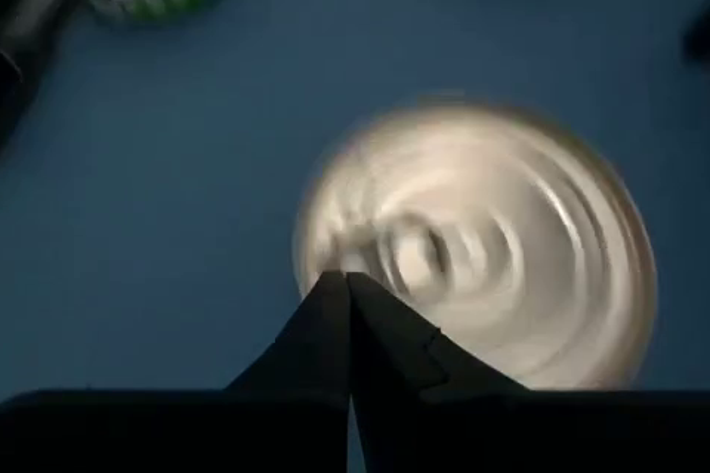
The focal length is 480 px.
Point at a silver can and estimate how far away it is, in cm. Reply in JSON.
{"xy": [468, 206], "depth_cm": 12.0}
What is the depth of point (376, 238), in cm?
12.1
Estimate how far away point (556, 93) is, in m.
0.18
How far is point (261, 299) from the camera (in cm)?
16.5
